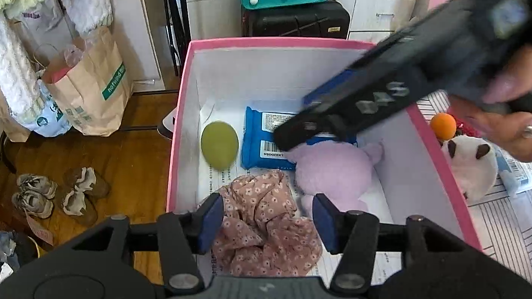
hey, quick one: which side does the white panda plush need to scoot toward to be centred horizontally in the picture? -> left
Relative to the pink-rimmed white cardboard box at pixel column 437, row 161, which way is the blue wipes packet in the photo: right or left? -> left
Down or up in the picture: which way must the floral pink fabric scrunchie go to end up at the blue wipes packet? -> up
Left or right: which way does the floral pink fabric scrunchie travel to reach the pink-rimmed white cardboard box at pixel column 437, row 161 in this shot? -> right
which way does the orange ball move in the image to get to the floral pink fabric scrunchie, up or down? -> down
Left or right: which way does the orange ball travel to reach the lilac plush toy in this shot? -> left
To get to the lilac plush toy, what vertical direction in the photo does the floral pink fabric scrunchie need to move in? -> up
